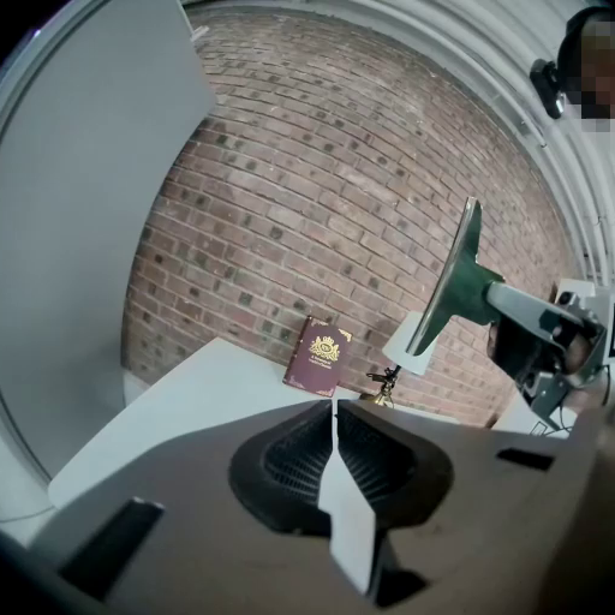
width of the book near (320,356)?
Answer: 16.1 cm
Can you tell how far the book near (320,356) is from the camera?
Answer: 54.7 cm
